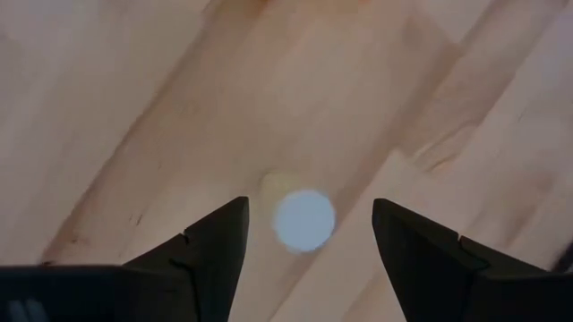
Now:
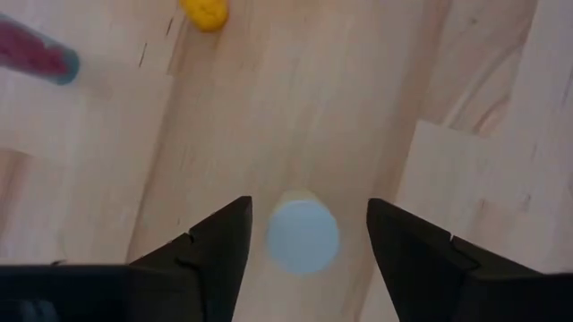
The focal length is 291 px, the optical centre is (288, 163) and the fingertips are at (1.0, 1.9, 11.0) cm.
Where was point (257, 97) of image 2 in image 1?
[276, 76]
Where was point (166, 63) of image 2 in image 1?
[205, 3]
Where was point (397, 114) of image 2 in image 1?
[382, 138]
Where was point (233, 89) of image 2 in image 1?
[257, 60]
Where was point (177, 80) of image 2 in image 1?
[207, 28]
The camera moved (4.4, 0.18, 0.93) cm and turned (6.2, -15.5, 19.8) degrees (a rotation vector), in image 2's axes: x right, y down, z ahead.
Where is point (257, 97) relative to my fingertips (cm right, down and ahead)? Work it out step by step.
In image 1: (276, 76)
Lens distortion: small
Without the rotation = (276, 76) rotated by (-6.2, 15.5, -19.8) degrees = (330, 104)
Parallax in x = 330 - 257 = 73 px
Pixels from centre = 330 - 288 = 42 px
Depth = (focal length × move right - pixels from centre × move ahead) / parallax = (291 × 4.4 - 42 × 0.93) / 73 = (1280.4 - 39.06) / 73 = 1241.34 / 73 = 17.0 cm
Right of the camera = (x - centre x) × depth / focal length = (257 - 288) × 17.0 / 291 = -1.8 cm
Down from the camera = (y - centre y) × depth / focal length = (97 - 163) × 17.0 / 291 = -3.9 cm
From the fingertips = (right, down, depth) - fingertips = (-1.8, -3.9, 17.0) - (1.0, 1.9, 11.0) = (-2.8, -5.8, 6.0) cm
Would the fingertips close on that exact spot? no
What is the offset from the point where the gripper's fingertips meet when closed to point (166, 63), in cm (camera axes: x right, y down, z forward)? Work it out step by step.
In image 1: (205, 3)
Lens distortion: small
Without the rotation = (205, 3) rotated by (-6.2, 15.5, -19.8) degrees = (248, 70)
Parallax in x = 248 - 166 = 82 px
Pixels from centre = 248 - 288 = -40 px
Depth = (focal length × move right - pixels from centre × move ahead) / parallax = (291 × 4.4 - (-40) × 0.93) / 82 = (1280.4 - (-37.2)) / 82 = 1317.6 / 82 = 16.1 cm
Right of the camera = (x - centre x) × depth / focal length = (166 - 288) × 16.1 / 291 = -6.7 cm
Down from the camera = (y - centre y) × depth / focal length = (63 - 163) × 16.1 / 291 = -5.5 cm
From the fingertips = (right, down, depth) - fingertips = (-6.7, -5.5, 16.1) - (1.0, 1.9, 11.0) = (-7.7, -7.4, 5.1) cm
Would the fingertips close on that exact spot? no
